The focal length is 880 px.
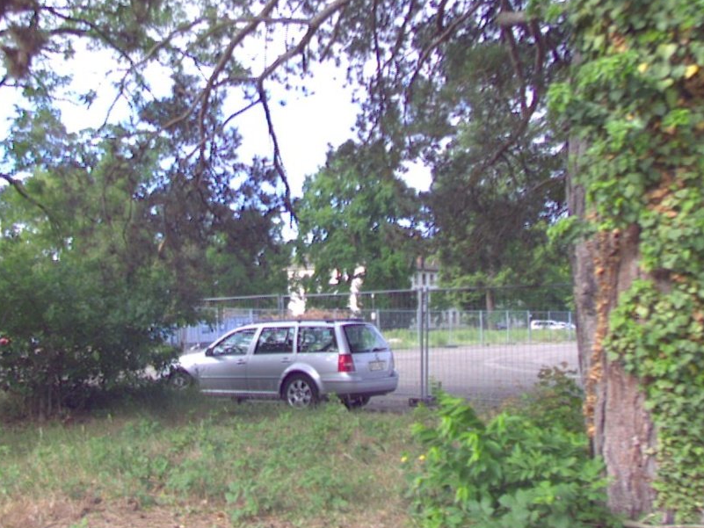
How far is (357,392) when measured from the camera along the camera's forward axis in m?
13.2

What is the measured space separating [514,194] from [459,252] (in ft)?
4.36

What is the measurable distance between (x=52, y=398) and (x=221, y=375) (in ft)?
11.3

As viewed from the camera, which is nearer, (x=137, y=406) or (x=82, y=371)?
(x=82, y=371)

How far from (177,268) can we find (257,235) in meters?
1.59

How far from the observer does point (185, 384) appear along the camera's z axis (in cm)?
1470

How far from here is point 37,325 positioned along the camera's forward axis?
10.6 meters

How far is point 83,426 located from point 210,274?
2650 mm

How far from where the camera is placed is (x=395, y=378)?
14.2 meters

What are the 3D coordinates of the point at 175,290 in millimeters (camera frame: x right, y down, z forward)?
(-2371, 332, 11522)

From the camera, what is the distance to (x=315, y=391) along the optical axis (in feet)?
43.8

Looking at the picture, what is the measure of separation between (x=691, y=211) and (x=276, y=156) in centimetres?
770

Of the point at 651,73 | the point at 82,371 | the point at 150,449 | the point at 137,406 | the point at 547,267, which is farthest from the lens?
the point at 547,267

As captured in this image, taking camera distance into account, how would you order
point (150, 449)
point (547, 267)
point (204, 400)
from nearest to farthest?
point (150, 449), point (204, 400), point (547, 267)

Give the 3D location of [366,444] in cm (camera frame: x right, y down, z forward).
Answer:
(12, 175, 876)

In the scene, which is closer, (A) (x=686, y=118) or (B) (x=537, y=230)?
(A) (x=686, y=118)

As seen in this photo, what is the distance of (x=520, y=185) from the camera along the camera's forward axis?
14833 millimetres

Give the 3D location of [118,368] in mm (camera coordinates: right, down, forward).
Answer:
(-3135, 1357, 11389)

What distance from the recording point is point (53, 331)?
34.9 feet

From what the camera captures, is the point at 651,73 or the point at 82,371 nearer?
the point at 651,73

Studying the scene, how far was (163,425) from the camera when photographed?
11.2 meters

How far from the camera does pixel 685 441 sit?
13.9 feet

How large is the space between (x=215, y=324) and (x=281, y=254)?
1.49 meters
